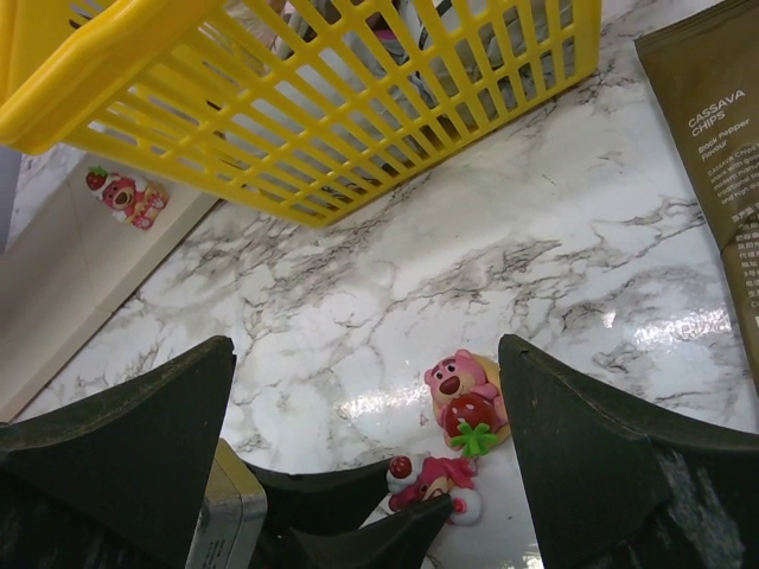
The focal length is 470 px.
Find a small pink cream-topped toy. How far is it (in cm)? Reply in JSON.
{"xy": [465, 384], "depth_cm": 28.5}
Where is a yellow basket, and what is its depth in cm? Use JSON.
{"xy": [167, 88], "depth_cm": 22.4}
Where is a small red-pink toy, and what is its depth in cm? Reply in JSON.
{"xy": [418, 477], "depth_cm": 27.2}
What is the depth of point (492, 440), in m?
0.258
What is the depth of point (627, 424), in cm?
7.7
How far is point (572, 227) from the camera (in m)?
0.312
